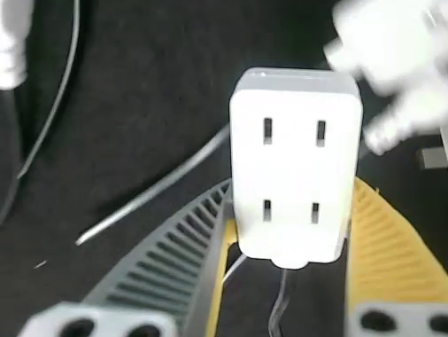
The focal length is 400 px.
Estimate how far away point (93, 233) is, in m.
0.180
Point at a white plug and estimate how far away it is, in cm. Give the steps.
Position in the image: (296, 119)
Opposite edges: (232, 168), (355, 168)
Apparent span = 355 - 232 = 123 px
Physical span: about 3.2 cm
Distance from the camera = focal length * physical span / apparent span = 400 * 3.2 / 123 = 10.4 cm
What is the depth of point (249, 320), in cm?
21.8
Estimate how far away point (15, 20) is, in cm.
11.9
